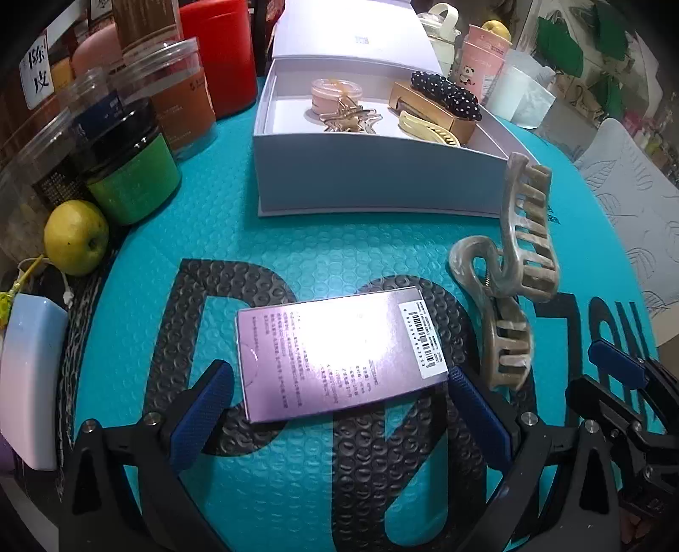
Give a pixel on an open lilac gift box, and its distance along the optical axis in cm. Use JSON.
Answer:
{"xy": [374, 183], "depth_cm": 14.8}

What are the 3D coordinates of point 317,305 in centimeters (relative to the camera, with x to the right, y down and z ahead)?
(-0.9, 0.8, 11.6)

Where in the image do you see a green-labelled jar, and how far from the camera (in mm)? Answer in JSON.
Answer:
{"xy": [136, 187], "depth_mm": 125}

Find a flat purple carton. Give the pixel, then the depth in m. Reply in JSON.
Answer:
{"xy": [340, 357], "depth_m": 0.106}

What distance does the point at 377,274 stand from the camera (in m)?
0.15

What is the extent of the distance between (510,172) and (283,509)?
0.629 feet

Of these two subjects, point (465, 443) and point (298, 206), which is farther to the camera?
point (298, 206)

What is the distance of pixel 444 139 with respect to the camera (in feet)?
0.68

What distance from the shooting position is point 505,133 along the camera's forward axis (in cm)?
18.1

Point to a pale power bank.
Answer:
(30, 382)

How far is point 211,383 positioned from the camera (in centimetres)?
8.8

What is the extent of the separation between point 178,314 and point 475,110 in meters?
0.30

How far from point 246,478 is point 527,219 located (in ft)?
0.59

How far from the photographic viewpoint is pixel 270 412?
9.2 centimetres

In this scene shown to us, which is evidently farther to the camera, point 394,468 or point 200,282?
point 200,282

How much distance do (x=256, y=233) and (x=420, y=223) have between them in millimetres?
109

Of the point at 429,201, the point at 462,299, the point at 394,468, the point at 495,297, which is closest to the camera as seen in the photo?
the point at 394,468

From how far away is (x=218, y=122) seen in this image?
0.22 meters

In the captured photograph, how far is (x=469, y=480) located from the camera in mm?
94

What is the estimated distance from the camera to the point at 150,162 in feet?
0.41

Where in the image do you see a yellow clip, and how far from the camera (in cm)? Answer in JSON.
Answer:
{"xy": [429, 130], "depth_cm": 21.4}

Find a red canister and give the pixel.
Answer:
(217, 55)

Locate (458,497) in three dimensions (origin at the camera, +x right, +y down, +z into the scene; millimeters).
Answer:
(60, 106, 89)
